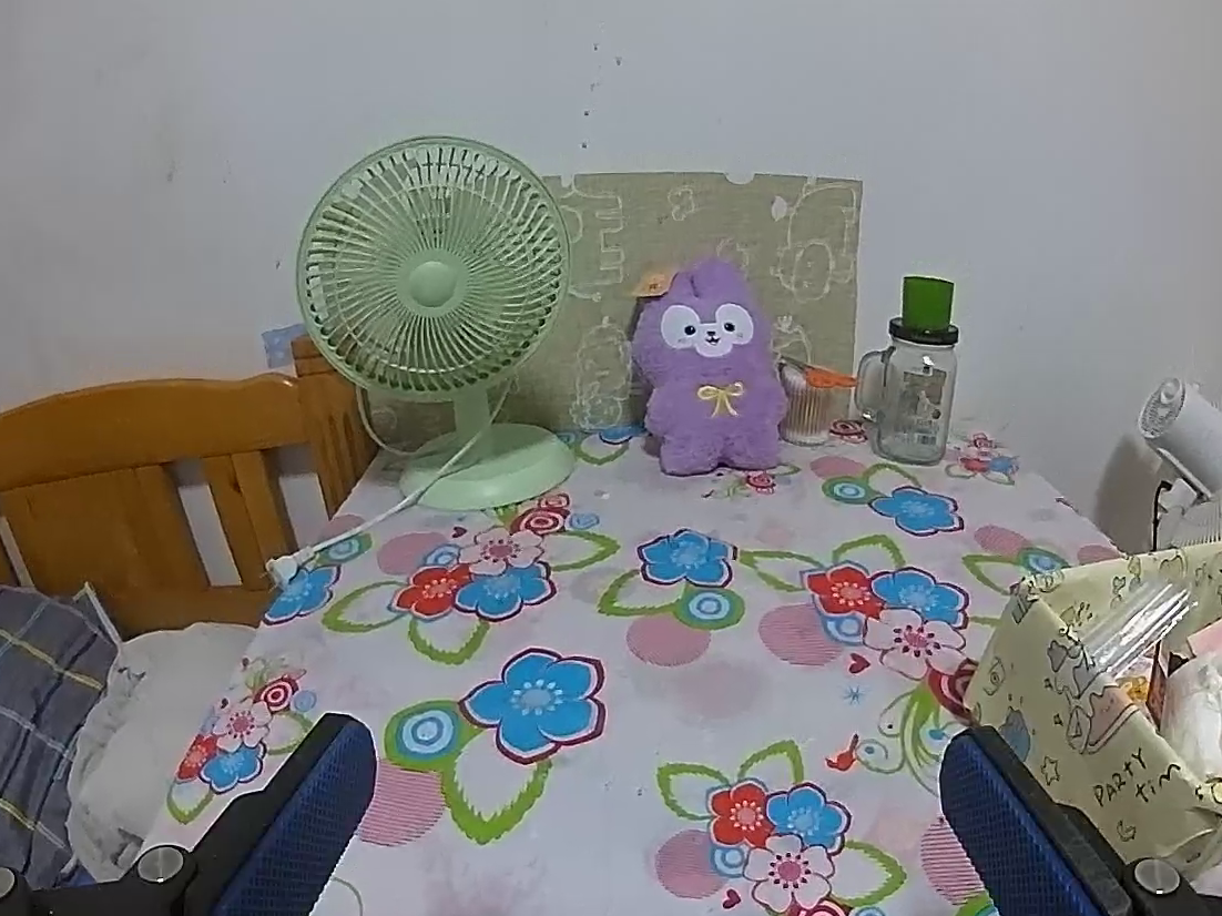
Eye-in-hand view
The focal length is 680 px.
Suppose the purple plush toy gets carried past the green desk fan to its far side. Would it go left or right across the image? Left
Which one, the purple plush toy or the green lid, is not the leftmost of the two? The green lid
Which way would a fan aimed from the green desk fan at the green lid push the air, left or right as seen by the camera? Right
